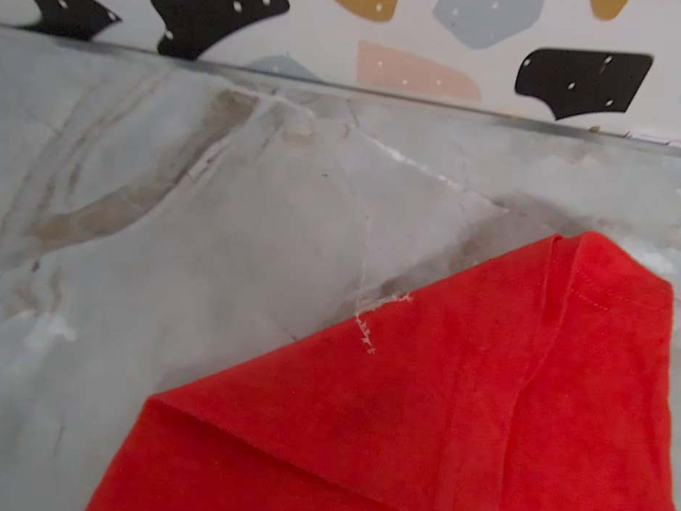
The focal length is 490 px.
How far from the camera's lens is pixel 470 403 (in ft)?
0.487

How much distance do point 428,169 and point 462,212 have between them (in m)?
0.020

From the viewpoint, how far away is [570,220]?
0.190 meters

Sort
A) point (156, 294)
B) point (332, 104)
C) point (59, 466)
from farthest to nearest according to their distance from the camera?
point (332, 104) > point (156, 294) > point (59, 466)

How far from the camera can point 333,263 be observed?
16.9cm

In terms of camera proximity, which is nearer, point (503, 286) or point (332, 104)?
point (503, 286)

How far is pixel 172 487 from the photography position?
0.131 meters

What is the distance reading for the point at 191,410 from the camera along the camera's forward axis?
0.459 ft

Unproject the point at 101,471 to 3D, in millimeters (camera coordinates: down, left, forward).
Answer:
(56, 65, 135)

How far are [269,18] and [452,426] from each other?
153mm

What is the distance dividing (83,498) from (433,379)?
0.337ft

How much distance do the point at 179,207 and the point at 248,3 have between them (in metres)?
0.077

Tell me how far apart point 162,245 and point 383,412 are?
0.084 metres

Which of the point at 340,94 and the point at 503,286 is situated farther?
the point at 340,94

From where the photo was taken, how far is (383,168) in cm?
18.8

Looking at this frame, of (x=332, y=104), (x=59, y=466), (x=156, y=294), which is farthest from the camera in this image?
(x=332, y=104)

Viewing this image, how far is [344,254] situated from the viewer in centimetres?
17.1

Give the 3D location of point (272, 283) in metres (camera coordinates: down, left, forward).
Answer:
(0.010, 0.021, 0.163)

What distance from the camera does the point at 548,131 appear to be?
20.8 centimetres

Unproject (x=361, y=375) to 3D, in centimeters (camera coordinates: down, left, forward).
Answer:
(3.6, -0.7, 15.0)

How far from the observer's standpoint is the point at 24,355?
0.478ft

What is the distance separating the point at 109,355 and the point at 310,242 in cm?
6.8
